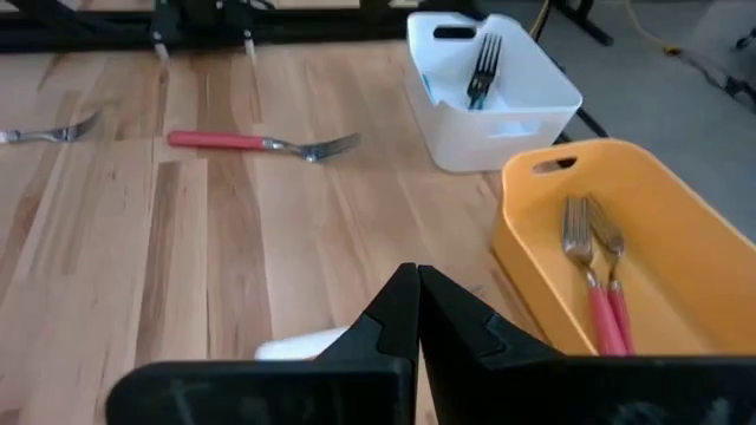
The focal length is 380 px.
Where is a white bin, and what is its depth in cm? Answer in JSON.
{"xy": [474, 137], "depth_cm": 35.2}
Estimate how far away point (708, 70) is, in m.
2.585
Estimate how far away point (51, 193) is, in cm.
32.7
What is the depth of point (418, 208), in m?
0.362
